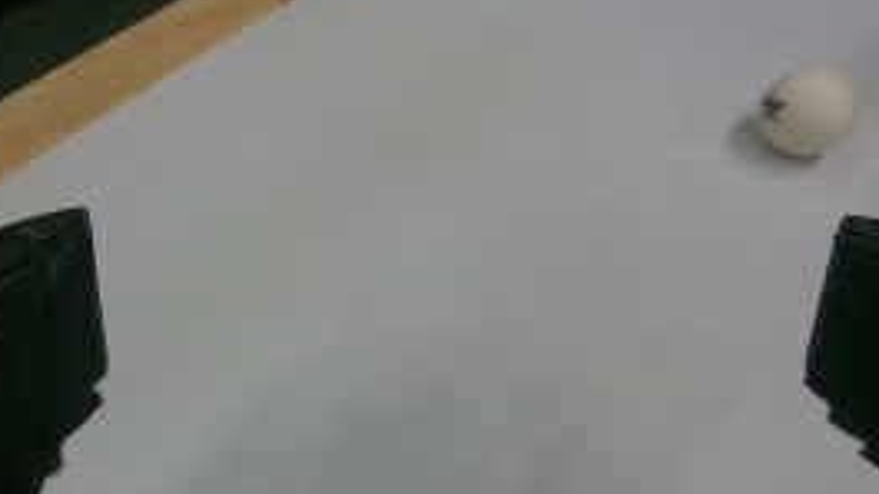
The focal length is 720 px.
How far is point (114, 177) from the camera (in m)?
0.365
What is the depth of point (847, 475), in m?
0.238
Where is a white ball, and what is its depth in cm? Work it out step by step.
Location: (811, 104)
Opposite edges: (809, 71), (809, 154)
Apparent size = 154 - 71 = 83 px
Actual size ≈ 3.7 cm
Distance from the camera = focal length · actual size / apparent size = 720 · 3.7 / 83 = 32.1 cm
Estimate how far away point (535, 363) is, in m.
0.275
